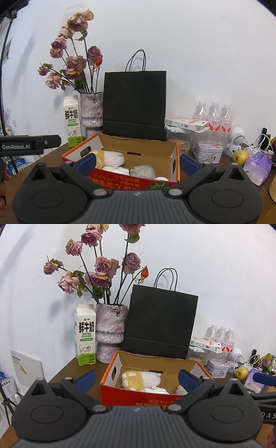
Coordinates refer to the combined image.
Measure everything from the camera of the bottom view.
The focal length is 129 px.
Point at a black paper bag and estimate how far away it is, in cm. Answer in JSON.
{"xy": [160, 327], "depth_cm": 46.9}
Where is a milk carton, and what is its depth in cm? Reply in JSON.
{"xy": [85, 334], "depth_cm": 43.9}
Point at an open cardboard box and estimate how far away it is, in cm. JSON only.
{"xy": [110, 388], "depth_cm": 26.9}
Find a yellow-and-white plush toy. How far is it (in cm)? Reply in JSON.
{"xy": [139, 379], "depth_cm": 33.5}
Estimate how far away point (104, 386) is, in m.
0.270
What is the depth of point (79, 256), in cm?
49.9
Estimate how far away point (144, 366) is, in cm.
49.8
